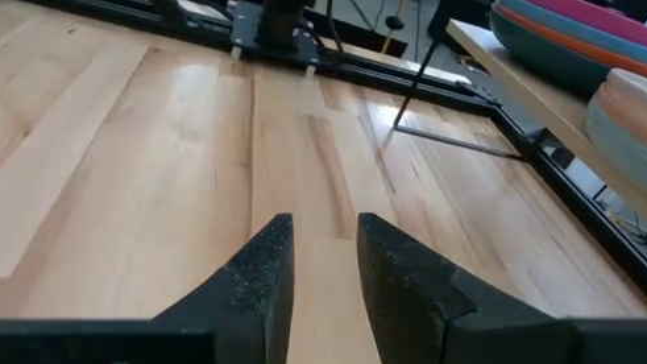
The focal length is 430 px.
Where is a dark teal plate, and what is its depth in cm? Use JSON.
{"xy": [575, 73], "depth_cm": 32.6}
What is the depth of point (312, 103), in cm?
53.1
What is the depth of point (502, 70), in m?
0.353
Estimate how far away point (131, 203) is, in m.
0.305
